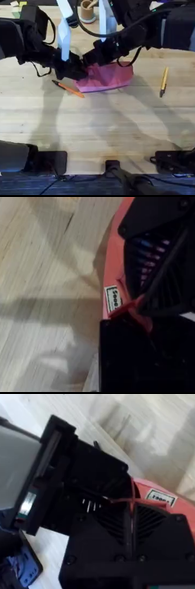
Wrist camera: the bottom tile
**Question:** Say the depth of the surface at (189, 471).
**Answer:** 9.6 inches.

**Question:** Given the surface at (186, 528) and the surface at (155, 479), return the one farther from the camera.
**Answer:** The surface at (155, 479).

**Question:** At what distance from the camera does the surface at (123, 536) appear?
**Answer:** 6.0 inches.

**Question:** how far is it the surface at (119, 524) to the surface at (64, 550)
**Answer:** 9.9 inches.

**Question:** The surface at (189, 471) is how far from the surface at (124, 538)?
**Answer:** 6.0 inches.

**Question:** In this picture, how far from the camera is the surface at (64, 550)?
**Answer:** 15.3 inches.

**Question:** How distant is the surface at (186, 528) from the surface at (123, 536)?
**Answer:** 1.9 inches.

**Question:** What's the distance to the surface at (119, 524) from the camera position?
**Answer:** 6.4 inches.

